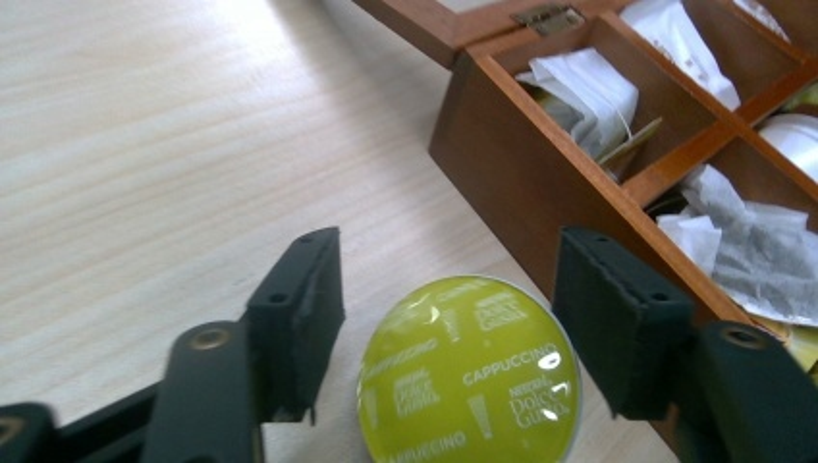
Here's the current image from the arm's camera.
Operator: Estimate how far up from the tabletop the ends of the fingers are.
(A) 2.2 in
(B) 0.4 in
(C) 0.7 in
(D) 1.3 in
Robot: D
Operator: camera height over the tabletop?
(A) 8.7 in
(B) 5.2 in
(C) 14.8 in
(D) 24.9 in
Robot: B
